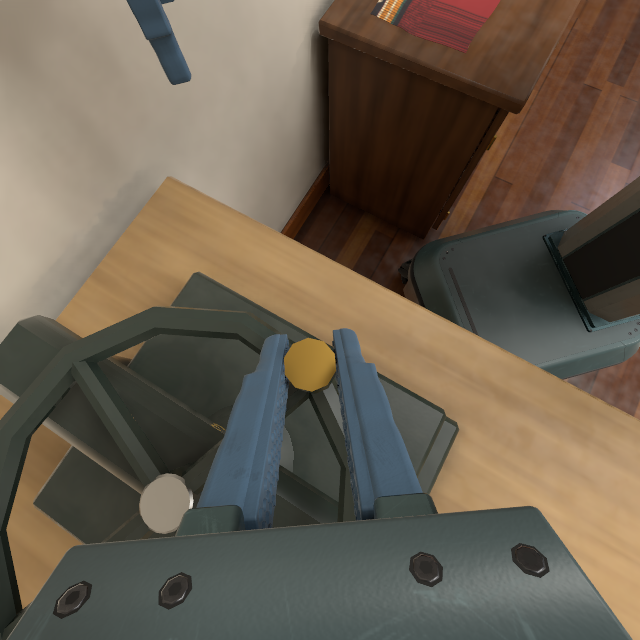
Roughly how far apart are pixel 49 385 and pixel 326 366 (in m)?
0.162

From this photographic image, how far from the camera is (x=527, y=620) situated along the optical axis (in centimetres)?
4.2

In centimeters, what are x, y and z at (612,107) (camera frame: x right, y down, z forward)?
(116.8, -84.9, 133.8)

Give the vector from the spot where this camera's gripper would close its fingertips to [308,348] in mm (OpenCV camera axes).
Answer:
(0, -2, -29)

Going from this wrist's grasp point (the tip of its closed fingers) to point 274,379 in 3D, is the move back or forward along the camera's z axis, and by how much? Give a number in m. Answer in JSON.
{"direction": "back", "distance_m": 0.043}

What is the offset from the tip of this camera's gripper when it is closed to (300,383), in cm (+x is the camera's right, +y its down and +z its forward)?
(-0.4, 1.2, -3.2)

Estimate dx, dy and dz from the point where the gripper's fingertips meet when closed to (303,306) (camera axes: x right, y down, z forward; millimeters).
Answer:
(-18, -31, 278)

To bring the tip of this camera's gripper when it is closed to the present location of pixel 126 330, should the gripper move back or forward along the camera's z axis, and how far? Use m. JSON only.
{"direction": "forward", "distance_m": 0.024}

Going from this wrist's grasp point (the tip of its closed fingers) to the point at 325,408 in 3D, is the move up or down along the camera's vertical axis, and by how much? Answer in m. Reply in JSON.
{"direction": "down", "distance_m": 0.034}

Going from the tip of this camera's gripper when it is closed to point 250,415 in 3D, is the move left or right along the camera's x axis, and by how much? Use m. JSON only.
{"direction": "left", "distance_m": 0.017}

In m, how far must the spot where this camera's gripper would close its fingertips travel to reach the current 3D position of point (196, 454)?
0.119

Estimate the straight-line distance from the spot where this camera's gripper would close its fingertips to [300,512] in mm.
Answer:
115

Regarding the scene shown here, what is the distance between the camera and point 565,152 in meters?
1.294

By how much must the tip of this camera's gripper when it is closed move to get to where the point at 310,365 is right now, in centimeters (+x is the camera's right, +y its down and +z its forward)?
(0.0, 0.5, -3.1)

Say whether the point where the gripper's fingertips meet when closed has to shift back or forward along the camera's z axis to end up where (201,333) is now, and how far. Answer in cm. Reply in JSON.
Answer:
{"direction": "forward", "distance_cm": 2.7}

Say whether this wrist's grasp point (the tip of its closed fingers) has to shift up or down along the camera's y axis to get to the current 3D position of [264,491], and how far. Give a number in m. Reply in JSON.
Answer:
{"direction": "down", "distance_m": 0.028}

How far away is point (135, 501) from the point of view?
0.306m

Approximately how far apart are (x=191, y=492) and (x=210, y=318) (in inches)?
3.61

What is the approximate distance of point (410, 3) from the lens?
2.311ft

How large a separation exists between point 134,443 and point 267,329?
9.3cm
